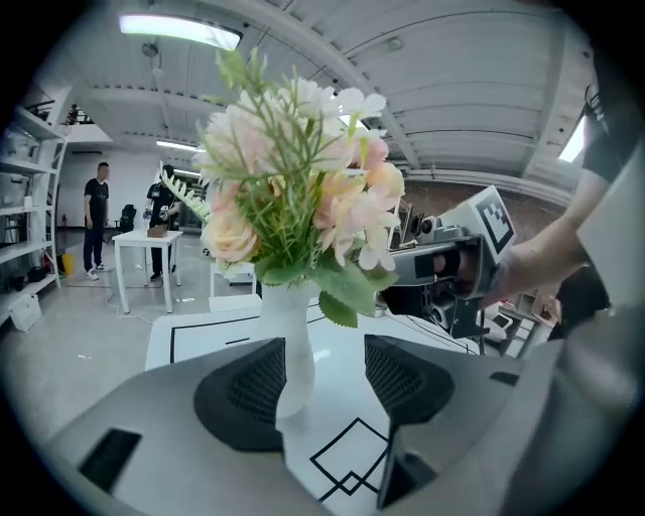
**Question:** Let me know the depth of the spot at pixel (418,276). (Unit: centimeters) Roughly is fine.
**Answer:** 12cm from the camera.

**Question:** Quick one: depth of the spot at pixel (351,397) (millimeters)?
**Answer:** It's roughly 228mm from the lens.

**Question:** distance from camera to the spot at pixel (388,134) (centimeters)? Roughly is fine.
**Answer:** Close to 191cm.

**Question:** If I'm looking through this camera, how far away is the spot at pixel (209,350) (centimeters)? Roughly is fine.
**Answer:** 24cm from the camera.

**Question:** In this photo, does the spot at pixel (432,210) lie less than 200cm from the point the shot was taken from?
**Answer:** no

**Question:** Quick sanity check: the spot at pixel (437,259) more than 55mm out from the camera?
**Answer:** yes

